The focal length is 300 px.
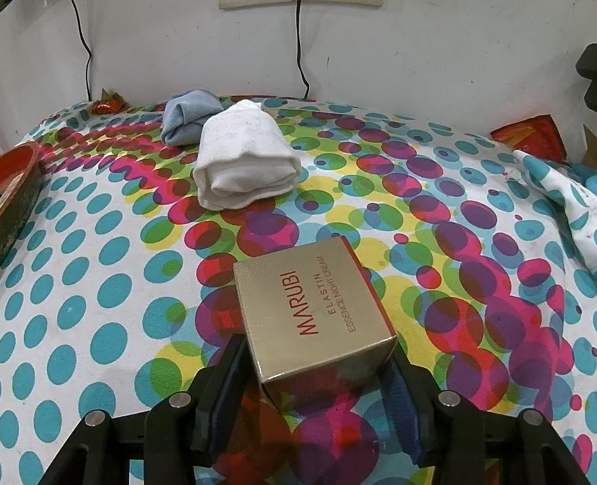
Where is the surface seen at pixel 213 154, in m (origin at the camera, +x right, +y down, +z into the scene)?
(-0.048, -0.050, 0.161)

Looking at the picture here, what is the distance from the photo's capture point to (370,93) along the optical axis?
0.925ft

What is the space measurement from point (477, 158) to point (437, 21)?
138 millimetres

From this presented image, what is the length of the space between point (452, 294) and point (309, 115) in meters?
0.221

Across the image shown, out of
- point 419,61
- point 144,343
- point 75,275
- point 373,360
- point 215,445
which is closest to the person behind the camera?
point 215,445

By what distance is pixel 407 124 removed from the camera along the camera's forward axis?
268mm

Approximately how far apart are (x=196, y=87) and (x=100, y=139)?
138 millimetres

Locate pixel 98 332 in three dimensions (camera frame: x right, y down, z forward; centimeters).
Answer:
(-10.9, 4.6, 13.2)

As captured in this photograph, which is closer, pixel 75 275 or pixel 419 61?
pixel 75 275

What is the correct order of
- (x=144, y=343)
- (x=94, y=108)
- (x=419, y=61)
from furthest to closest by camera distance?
1. (x=94, y=108)
2. (x=419, y=61)
3. (x=144, y=343)

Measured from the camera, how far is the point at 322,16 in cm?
23.5

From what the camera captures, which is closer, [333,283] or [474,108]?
[333,283]

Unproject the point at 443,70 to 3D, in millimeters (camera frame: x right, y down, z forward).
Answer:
(138, -172, 234)

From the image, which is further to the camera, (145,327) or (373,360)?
(145,327)

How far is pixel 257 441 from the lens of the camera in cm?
9.7

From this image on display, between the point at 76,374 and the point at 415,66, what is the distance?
14.06 inches

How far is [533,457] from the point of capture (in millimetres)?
41

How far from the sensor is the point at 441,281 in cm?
14.4

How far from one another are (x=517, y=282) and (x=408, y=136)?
0.166m

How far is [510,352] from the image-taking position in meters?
0.111

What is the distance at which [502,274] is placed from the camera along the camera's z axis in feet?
0.472

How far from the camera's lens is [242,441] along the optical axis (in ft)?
0.319

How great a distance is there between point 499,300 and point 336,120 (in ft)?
0.701
